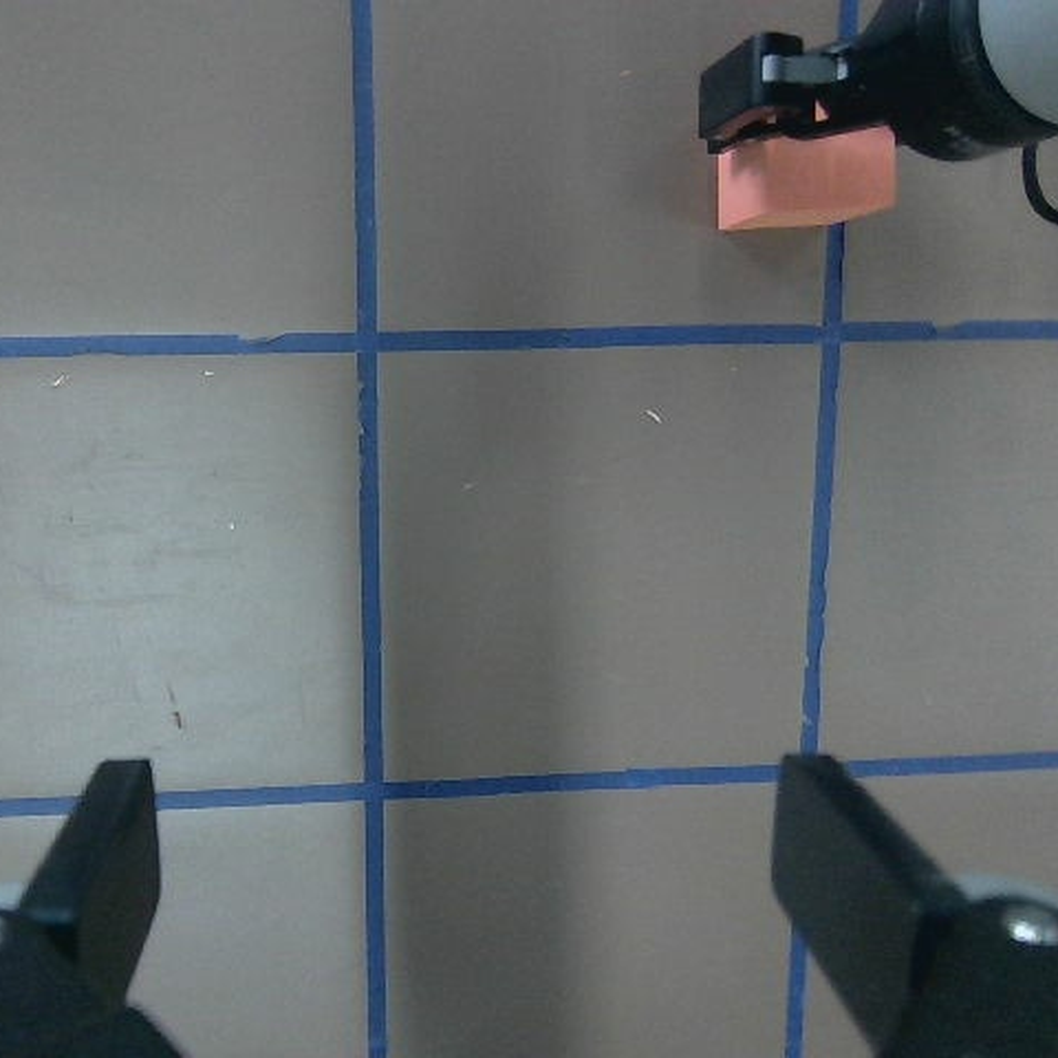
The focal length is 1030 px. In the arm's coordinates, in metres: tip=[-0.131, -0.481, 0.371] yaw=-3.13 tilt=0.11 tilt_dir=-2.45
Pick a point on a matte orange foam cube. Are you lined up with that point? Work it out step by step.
Matte orange foam cube: pixel (840, 177)
Spot straight below the gripper: (367, 503)
Gap right in the image ≈ 0.211 m
Gap up in the image ≈ 0.148 m
Image right, in the arm's axes = (cos(yaw), sin(yaw)) = (cos(-3.13), sin(-3.13)) = (-1.000, -0.012)
Image up, in the arm's axes = (-sin(yaw), cos(yaw)) = (0.012, -1.000)
Move = gap right × image right + gap up × image up = 0.211 × (-1.000, -0.012) + 0.148 × (0.012, -1.000) = (-0.209, -0.151) m
Target = tip + move = (-0.131, -0.481) + (-0.209, -0.151) = (-0.340, -0.632) m
Distance to move = √((-0.209)² + (-0.151)²) = 0.258 m
Lined up (within 0.02 m)? 0.258 ≥ 0.02, so no
